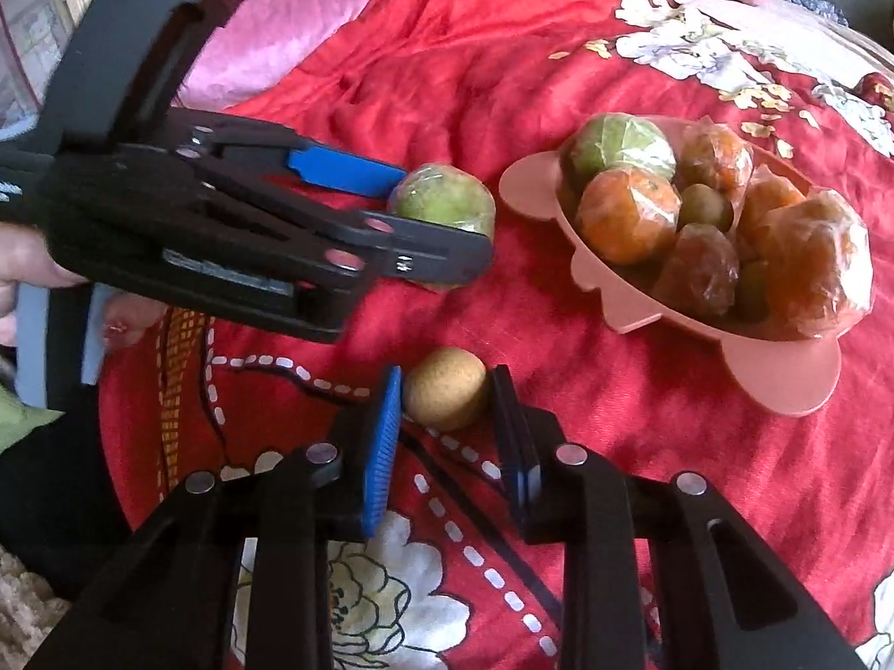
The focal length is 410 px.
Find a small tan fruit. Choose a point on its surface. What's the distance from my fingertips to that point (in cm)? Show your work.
Where the fingertips would meet: pixel (447, 389), depth ≈ 12.9 cm
Small tan fruit: pixel (444, 394), depth ≈ 11.1 cm
Forward = object depth − fingertip depth = 11.1 − 12.9 = -1.8 cm
Right of the fingertips ≈ -0.1 cm
Down from the fingertips ≈ -0.3 cm
Total distance = √(forward² + right² + down²) = √((-1.8)² + (-0.1)² + (-0.3)²) = 1.8 cm
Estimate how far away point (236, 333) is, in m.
0.150
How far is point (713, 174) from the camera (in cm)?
14.7
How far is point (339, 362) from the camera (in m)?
0.143
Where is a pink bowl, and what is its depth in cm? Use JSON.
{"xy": [773, 377], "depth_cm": 8.4}
